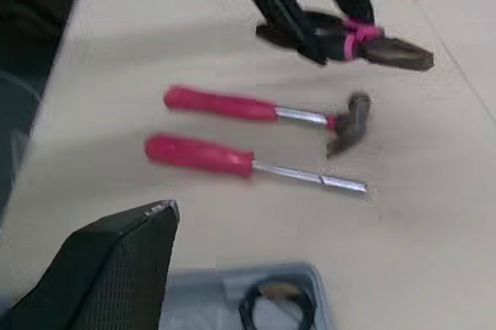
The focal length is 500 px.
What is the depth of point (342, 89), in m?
0.492
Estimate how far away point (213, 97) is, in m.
0.443
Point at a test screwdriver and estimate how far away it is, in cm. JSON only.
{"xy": [182, 152], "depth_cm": 38.8}
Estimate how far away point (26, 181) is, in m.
0.403
